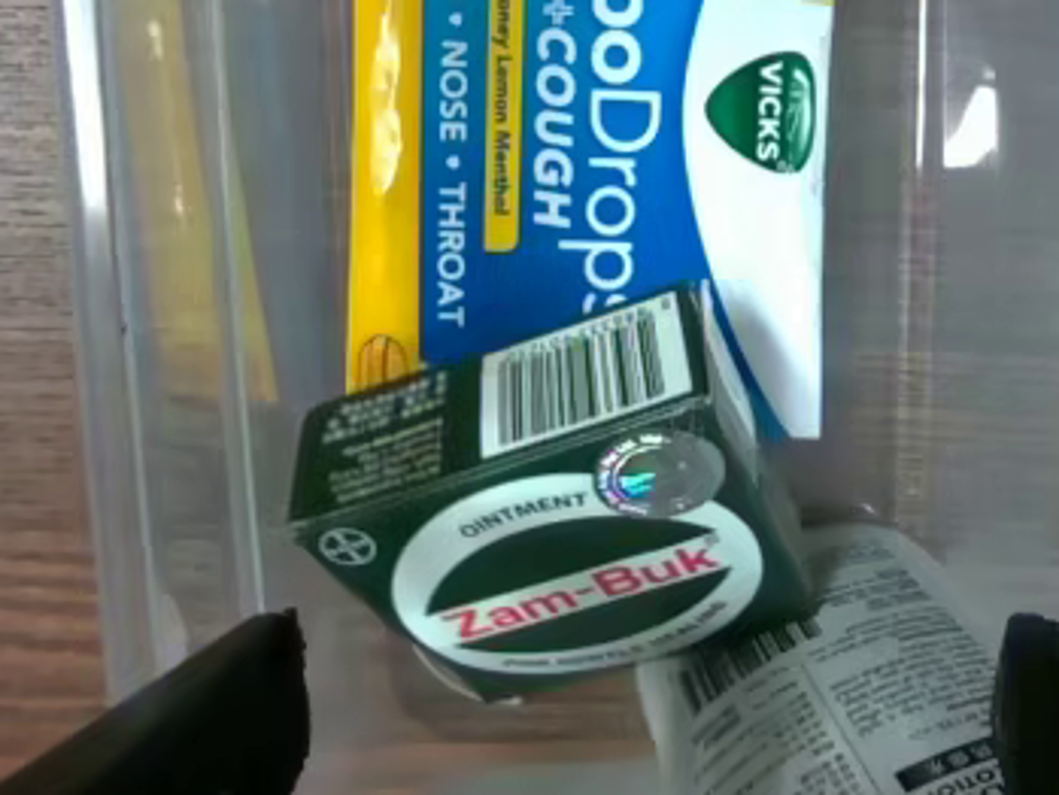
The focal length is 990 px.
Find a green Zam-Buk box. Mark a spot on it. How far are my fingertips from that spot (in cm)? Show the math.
Where the fingertips would meet: at (648, 666), depth ≈ 9.5 cm
Green Zam-Buk box: at (544, 508), depth ≈ 13.0 cm
Forward = object depth - fingertip depth = 13.0 - 9.5 = 3.5 cm
Right of the fingertips ≈ -1.4 cm
Down from the fingertips ≈ -0.9 cm
Total distance = sqrt(forward^2 + right^2 + down^2) = sqrt(3.5^2 + (-1.4)^2 + (-0.9)^2) = 3.9 cm
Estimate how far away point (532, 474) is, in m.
0.127
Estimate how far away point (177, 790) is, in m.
0.071
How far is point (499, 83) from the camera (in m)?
0.149
